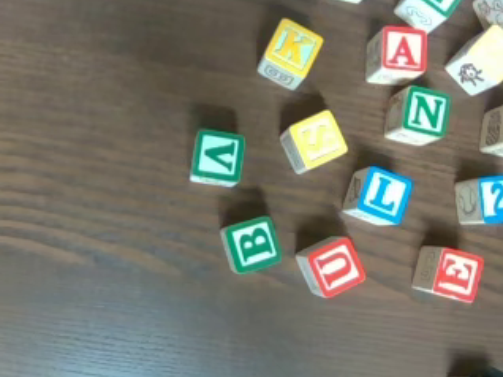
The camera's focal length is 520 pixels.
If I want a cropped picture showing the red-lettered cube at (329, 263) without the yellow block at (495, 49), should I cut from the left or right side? Right.
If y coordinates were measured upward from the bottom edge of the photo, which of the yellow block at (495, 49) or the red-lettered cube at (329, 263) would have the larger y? The yellow block.
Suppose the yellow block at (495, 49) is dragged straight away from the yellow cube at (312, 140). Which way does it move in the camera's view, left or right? Right.
